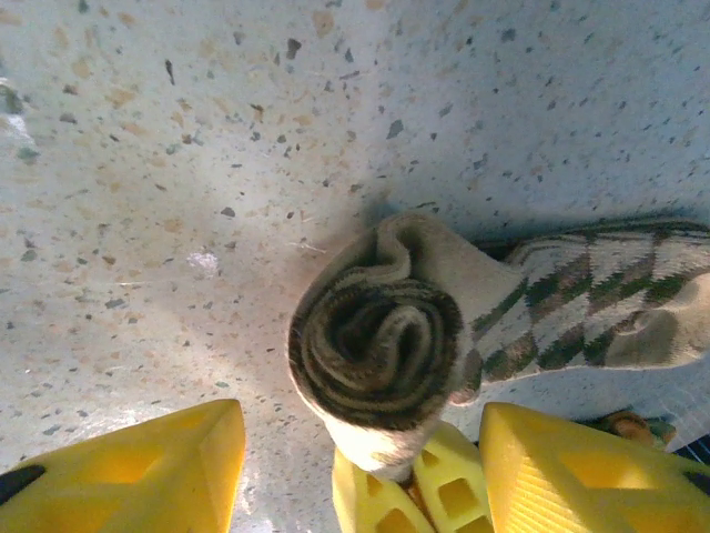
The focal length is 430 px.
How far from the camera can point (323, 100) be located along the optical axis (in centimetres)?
8.3

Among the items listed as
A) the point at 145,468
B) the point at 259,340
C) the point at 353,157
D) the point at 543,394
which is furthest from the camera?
the point at 543,394

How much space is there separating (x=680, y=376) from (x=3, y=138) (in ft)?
1.352

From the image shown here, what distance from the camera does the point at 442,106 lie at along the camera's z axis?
3.64 inches

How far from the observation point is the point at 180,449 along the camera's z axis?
0.069m

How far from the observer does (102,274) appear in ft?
0.302

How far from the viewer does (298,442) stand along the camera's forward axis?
18.0 centimetres

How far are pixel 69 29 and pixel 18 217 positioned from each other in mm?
36

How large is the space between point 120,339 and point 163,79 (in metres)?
0.066

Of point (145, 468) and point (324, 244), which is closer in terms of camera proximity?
point (145, 468)

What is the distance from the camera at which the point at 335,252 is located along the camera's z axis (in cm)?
11.1

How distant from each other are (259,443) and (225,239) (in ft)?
0.343

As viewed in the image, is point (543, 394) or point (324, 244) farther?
point (543, 394)

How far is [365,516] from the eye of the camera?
0.129m

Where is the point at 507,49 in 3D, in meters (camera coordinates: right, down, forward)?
(0.032, -0.045, 0.089)

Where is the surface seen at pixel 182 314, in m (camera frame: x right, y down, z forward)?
(-0.043, 0.012, 0.108)

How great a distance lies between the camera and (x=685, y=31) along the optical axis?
0.101m

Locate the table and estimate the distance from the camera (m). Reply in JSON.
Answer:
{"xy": [222, 167], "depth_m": 0.085}
